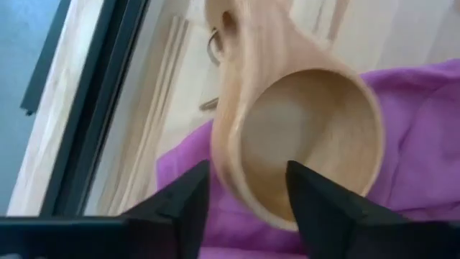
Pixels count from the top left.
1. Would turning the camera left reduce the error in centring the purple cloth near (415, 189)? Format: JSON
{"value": "no"}
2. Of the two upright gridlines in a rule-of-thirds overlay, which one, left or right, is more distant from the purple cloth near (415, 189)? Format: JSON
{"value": "left"}
